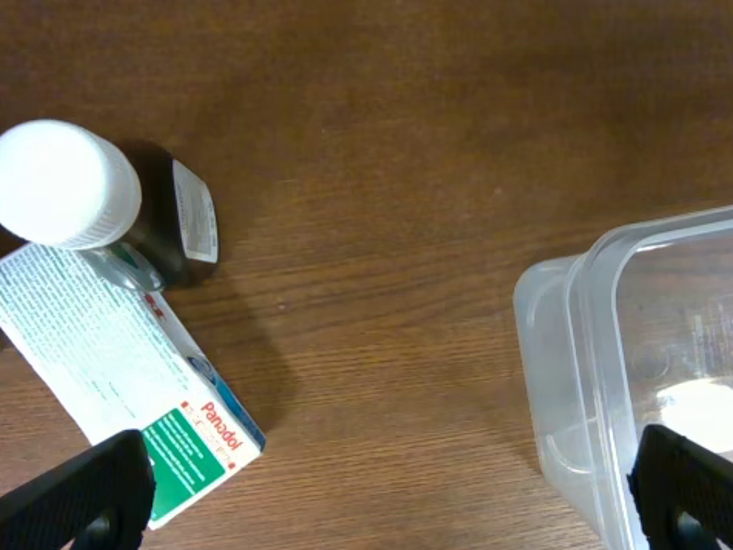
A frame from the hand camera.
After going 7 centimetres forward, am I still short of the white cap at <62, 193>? nope
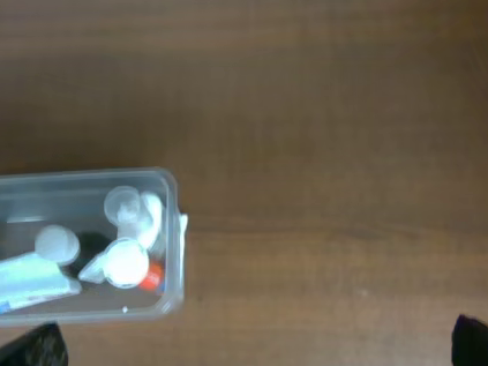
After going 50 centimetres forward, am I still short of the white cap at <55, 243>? nope
